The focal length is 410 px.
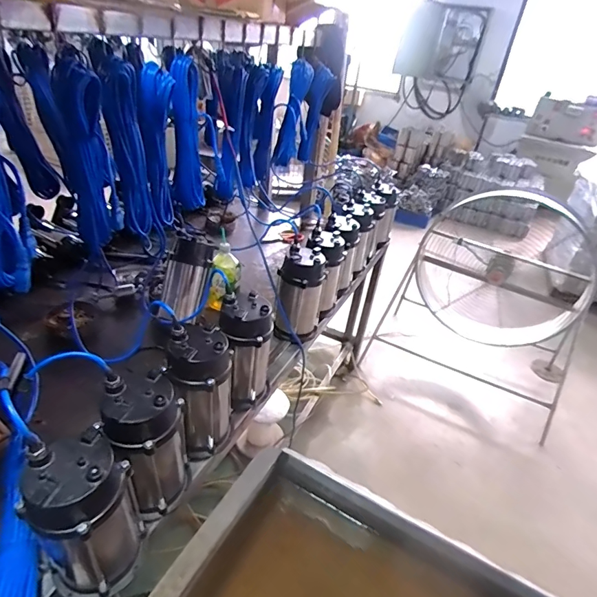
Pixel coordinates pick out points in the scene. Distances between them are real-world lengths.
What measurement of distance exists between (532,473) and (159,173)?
1.94 m

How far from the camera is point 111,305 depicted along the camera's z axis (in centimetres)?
125.9

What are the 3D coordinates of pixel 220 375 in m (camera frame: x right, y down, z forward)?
(-0.148, 0.146, 0.782)

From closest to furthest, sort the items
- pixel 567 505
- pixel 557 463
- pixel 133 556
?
pixel 133 556 < pixel 567 505 < pixel 557 463

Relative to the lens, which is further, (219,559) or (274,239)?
(274,239)

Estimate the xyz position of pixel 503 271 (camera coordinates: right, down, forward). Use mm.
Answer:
(1004, -133, 2030)

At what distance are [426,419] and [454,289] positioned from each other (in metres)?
0.68

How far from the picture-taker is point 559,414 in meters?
2.10

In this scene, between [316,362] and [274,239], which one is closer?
[274,239]

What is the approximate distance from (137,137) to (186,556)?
2.630 ft

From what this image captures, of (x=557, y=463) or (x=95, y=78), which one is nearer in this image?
(x=95, y=78)

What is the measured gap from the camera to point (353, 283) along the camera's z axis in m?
1.51

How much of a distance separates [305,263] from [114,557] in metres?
0.74

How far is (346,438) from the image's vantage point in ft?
6.23

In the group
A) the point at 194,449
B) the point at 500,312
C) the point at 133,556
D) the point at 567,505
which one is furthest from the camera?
the point at 500,312

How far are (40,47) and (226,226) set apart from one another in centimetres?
93.4

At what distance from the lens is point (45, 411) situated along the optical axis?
0.91 metres

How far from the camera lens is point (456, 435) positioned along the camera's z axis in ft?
6.58

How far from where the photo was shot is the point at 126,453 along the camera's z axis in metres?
0.64

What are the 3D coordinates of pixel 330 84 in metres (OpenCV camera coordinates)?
(0.116, -0.780, 1.505)

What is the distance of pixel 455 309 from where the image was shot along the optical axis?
2188 mm

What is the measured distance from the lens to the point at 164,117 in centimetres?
88.6

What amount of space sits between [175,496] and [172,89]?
807 mm
